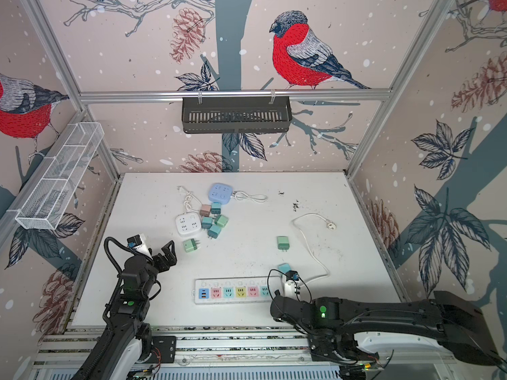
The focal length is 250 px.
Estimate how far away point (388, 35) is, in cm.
81.2
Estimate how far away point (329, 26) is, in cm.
80.0
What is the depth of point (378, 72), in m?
0.894
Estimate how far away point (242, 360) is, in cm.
73.6
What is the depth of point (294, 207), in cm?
110.3
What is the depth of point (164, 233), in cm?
102.2
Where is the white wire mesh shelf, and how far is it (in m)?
(45, 206), 0.719 m
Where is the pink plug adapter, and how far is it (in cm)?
(205, 208), 107.9 cm
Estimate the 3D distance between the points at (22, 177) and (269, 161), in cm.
97.6
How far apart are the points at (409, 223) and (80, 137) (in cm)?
124.3
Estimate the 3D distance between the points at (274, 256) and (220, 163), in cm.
53.5
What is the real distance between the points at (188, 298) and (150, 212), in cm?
42.2
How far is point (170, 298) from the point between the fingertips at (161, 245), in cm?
18.4
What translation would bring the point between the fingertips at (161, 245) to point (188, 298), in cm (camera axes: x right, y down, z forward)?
9.4, 17.9, -0.7
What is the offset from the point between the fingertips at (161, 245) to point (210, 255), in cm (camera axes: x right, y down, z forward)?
16.7, 6.0, 11.0
